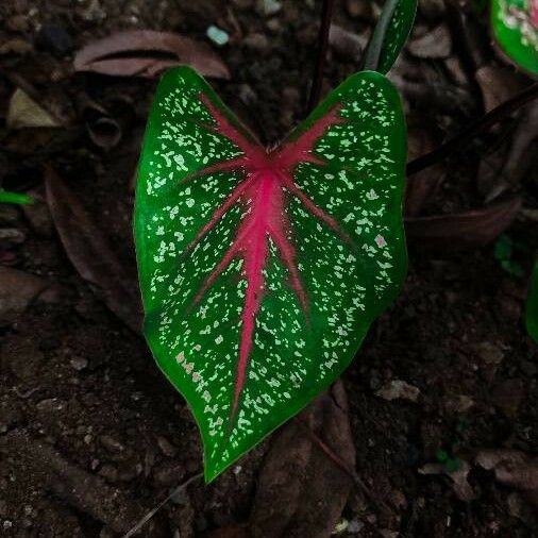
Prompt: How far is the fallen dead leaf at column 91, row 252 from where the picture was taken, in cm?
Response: 39.9

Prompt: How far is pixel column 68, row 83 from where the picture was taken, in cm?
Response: 43.1

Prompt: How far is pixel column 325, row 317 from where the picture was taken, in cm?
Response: 32.7

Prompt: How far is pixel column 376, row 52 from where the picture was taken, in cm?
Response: 38.3

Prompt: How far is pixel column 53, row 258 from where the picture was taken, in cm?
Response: 40.1

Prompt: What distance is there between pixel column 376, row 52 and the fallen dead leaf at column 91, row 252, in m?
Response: 0.142

